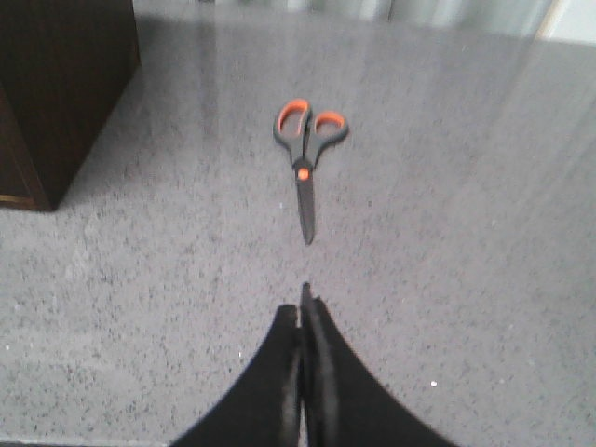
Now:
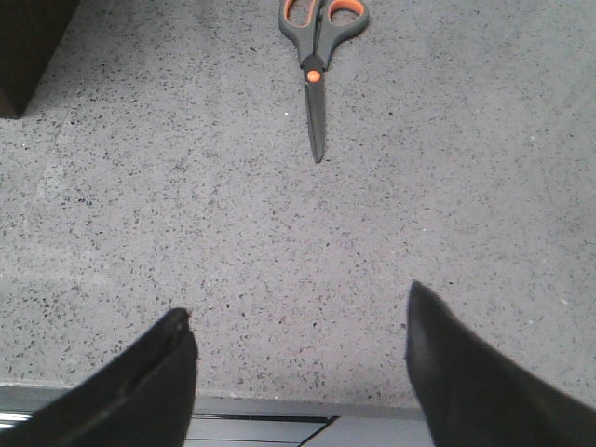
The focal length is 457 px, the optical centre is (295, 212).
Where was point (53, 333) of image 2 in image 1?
[75, 395]
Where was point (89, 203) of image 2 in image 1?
[110, 281]
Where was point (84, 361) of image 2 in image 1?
[101, 420]
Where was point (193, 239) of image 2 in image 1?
[199, 311]
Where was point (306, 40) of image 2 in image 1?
[297, 147]
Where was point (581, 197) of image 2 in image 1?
[540, 272]
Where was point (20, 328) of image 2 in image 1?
[45, 391]
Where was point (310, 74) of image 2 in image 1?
[300, 172]
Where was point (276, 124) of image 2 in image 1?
[271, 213]
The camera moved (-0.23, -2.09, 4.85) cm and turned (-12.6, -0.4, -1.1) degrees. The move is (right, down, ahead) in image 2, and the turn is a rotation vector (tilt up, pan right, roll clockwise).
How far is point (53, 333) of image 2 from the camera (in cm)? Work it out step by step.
In image 1: (75, 395)
Lens distortion: small
Without the rotation = (75, 395) rotated by (12.6, 0.4, 1.1) degrees = (89, 282)
Disparity in y = 282 - 333 = -51 px
Pixels from centre = 282 - 212 = 70 px
Depth = (focal length × move down - pixels from centre × move ahead) / disparity = (457 × (-2.09) - 70 × 4.85) / (-51) = (-955.13 - 339.5) / (-51) = -1294.63 / (-51) = 25.4 cm
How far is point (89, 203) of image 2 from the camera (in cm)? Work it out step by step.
In image 1: (110, 281)
Lens distortion: small
Without the rotation = (110, 281) rotated by (12.6, 0.4, 1.1) degrees = (115, 176)
Disparity in y = 176 - 203 = -27 px
Pixels from centre = 176 - 212 = -36 px
Depth = (focal length × move down - pixels from centre × move ahead) / disparity = (457 × (-2.09) - (-36) × 4.85) / (-27) = (-955.13 - (-174.6)) / (-27) = -780.53 / (-27) = 28.9 cm
